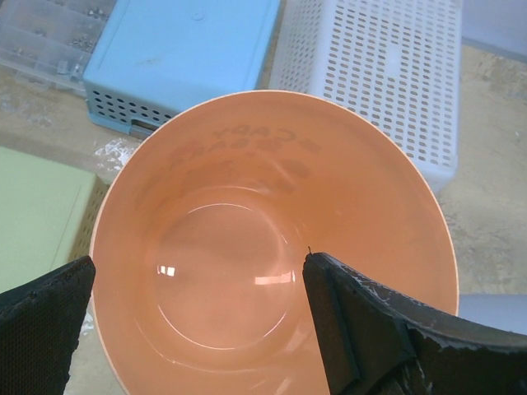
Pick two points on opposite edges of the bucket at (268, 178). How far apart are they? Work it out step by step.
True size ≈ 22.8 cm
Edge pixels: (92, 243), (450, 241)
Apparent size = √((450 - 92)² + (243 - 241)²) = 358 px
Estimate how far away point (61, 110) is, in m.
0.467
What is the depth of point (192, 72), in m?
0.416
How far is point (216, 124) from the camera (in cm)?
26.5
